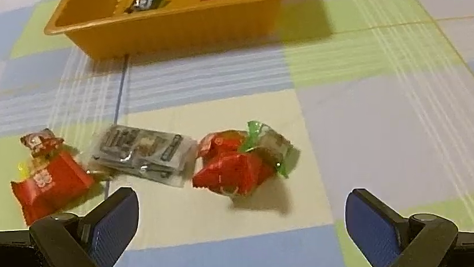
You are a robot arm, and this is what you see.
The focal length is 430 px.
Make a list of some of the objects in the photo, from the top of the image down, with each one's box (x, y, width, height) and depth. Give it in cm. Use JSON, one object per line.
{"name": "green candy", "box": [239, 121, 60, 57], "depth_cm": 31.7}
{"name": "red candy", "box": [20, 128, 44, 30], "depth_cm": 35.7}
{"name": "red candy", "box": [197, 129, 49, 32], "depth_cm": 32.9}
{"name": "red candy", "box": [11, 151, 85, 75], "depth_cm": 31.5}
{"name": "red candy", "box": [192, 151, 83, 45], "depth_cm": 28.4}

